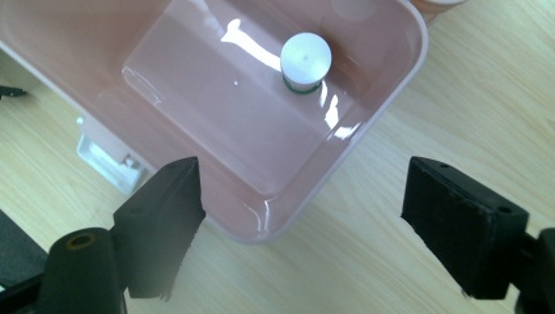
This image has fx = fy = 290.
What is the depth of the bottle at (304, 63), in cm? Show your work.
Physical size ≈ 4.0 cm
Opposite edges: (280, 63), (331, 63)
Size in the image = 331 - 280 = 51 px
Depth = focal length · physical size / size in the image = 290 · 4.0 / 51 = 22.7 cm
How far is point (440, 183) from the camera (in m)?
0.077
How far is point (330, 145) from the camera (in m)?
0.267
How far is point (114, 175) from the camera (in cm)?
18.4
